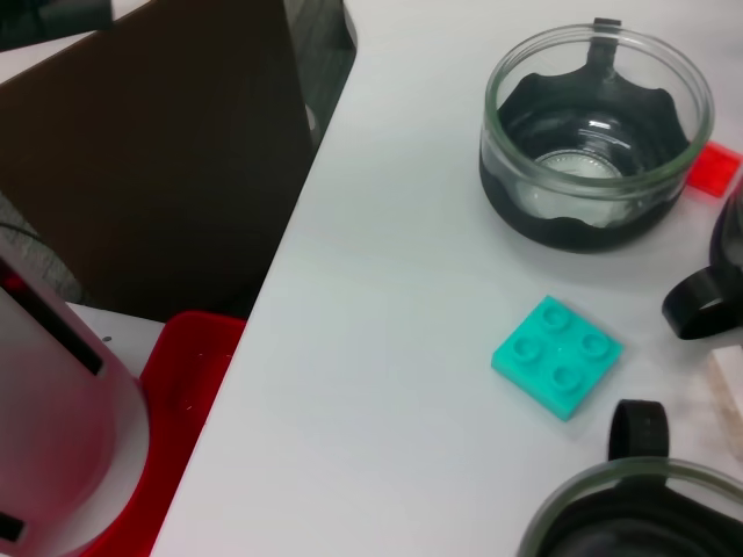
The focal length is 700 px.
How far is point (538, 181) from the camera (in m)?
0.233
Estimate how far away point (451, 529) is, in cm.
21.5
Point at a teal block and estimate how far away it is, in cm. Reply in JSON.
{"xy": [557, 354], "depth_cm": 23.3}
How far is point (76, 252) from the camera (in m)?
0.848
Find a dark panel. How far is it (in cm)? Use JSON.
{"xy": [164, 152], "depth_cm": 83.2}
